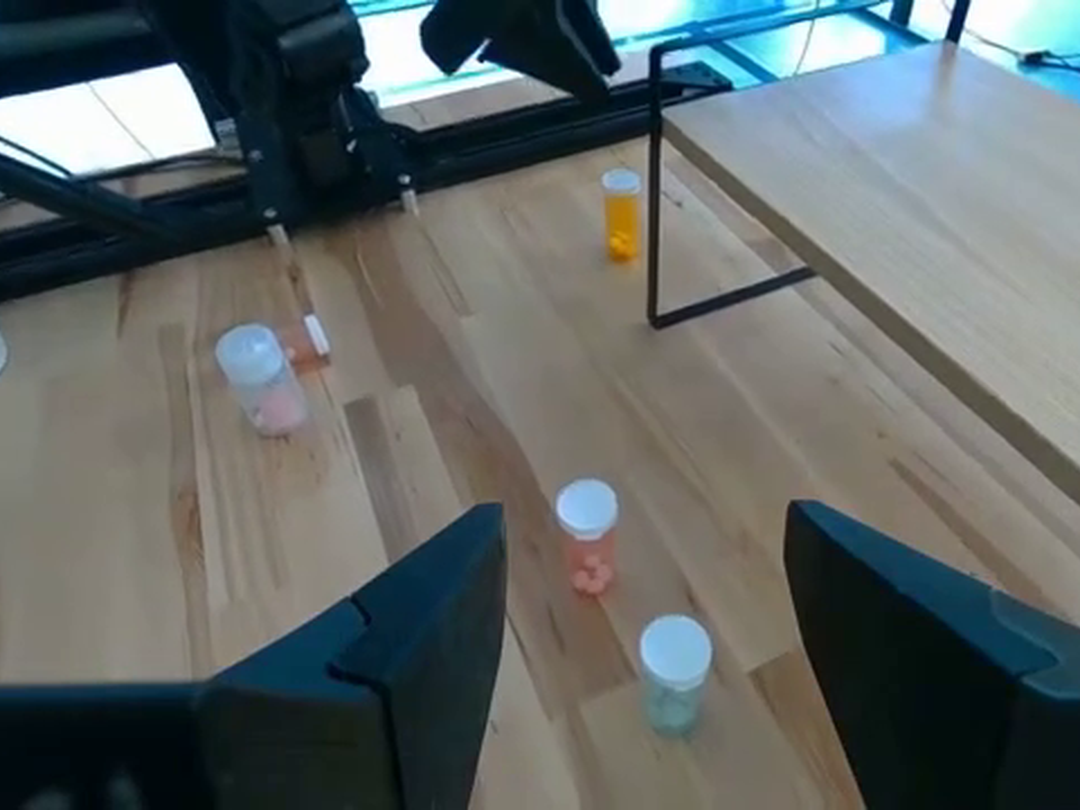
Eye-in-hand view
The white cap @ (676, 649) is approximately 3 cm in width.
